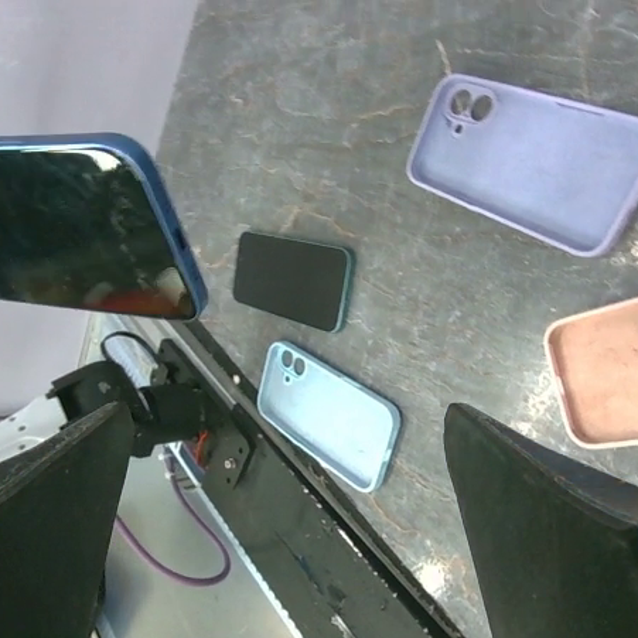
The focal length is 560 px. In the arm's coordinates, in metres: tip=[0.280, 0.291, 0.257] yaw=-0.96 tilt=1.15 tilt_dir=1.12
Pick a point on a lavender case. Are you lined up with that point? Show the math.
Lavender case: pixel (556, 167)
Where the gripper would land if lowered straight down: (603, 387)
Gap right in the image ≈ -0.019 m
Gap up in the image ≈ 0.131 m
Image right, in the arm's axes = (cos(yaw), sin(yaw)) = (cos(-0.96), sin(-0.96)) = (0.574, -0.819)
Image up, in the arm's axes = (-sin(yaw), cos(yaw)) = (0.819, 0.574)
Move = gap right × image right + gap up × image up = -0.019 × (0.574, -0.819) + 0.131 × (0.819, 0.574) = (0.096, 0.091) m
New position = tip + move = (0.280, 0.291) + (0.096, 0.091) = (0.376, 0.382) m
Length of the move = √(0.096² + 0.091²) = 0.132 m
Lined up (within 0.02 m)? 0.132 ≥ 0.02, so no
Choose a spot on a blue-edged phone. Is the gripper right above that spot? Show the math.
Blue-edged phone: pixel (65, 222)
Where the gripper would land if lowered straight down: (603, 387)
Gap right in the image ≈ -0.070 m
Gap up in the image ≈ 0.061 m
Image right, in the arm's axes = (cos(yaw), sin(yaw)) = (cos(-0.96), sin(-0.96)) = (0.574, -0.819)
Image up, in the arm's axes = (-sin(yaw), cos(yaw)) = (0.819, 0.574)
Move = gap right × image right + gap up × image up = -0.070 × (0.574, -0.819) + 0.061 × (0.819, 0.574) = (0.010, 0.092) m
New position = tip + move = (0.280, 0.291) + (0.010, 0.092) = (0.290, 0.383) m
Length of the move = √(0.010² + 0.092²) = 0.093 m
Lined up (within 0.02 m)? 0.093 ≥ 0.02, so no
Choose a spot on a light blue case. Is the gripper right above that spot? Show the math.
Light blue case: pixel (330, 415)
Where the gripper would land if lowered straight down: (603, 387)
Gap right in the image ≈ -0.215 m
Gap up in the image ≈ -0.026 m
Image right, in the arm's axes = (cos(yaw), sin(yaw)) = (cos(-0.96), sin(-0.96)) = (0.574, -0.819)
Image up, in the arm's axes = (-sin(yaw), cos(yaw)) = (0.819, 0.574)
Move = gap right × image right + gap up × image up = -0.215 × (0.574, -0.819) + (-0.026) × (0.819, 0.574) = (-0.145, 0.161) m
New position = tip + move = (0.280, 0.291) + (-0.145, 0.161) = (0.135, 0.452) m
Length of the move = √((-0.145)² + 0.161²) = 0.217 m
Lined up (within 0.02 m)? 0.217 ≥ 0.02, so no
